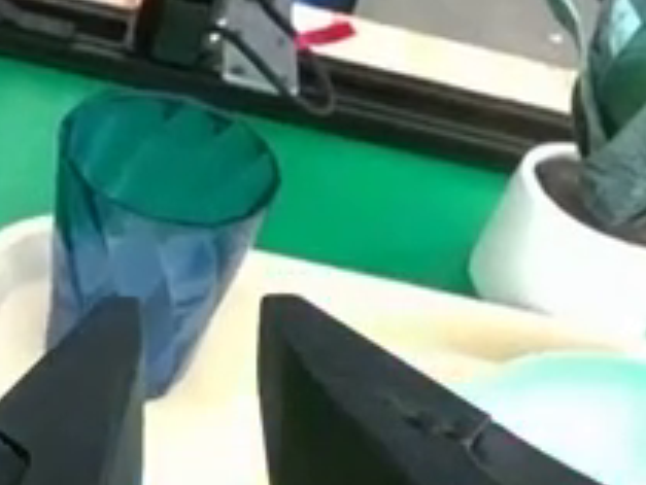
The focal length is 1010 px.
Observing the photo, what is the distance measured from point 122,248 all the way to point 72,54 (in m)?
0.30

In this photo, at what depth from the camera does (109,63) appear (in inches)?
25.25

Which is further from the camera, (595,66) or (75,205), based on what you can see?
(595,66)

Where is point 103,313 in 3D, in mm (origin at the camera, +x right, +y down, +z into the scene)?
(-22, 7, 99)

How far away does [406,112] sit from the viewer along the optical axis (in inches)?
27.82

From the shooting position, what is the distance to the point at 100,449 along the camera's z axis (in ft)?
0.23

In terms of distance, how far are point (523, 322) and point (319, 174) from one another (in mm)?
161

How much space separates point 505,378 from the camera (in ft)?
1.58

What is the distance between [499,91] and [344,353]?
2.325ft

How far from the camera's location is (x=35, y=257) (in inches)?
18.70

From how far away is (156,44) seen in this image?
0.64 metres

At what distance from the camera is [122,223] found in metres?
0.37

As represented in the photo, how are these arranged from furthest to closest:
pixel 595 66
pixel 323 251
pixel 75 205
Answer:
1. pixel 323 251
2. pixel 595 66
3. pixel 75 205

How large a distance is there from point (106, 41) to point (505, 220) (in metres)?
0.28

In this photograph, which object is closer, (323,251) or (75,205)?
(75,205)

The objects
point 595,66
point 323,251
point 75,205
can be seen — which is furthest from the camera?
point 323,251

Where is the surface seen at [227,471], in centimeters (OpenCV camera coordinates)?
(-4.2, 9.7, 43.5)

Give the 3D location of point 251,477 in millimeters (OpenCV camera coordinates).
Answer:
(-32, 99, 436)

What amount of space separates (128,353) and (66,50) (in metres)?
0.58

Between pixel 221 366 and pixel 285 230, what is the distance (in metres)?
0.12

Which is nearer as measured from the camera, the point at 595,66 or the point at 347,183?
the point at 595,66

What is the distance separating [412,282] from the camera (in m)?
0.58

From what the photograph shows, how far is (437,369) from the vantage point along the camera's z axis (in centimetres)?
52.7
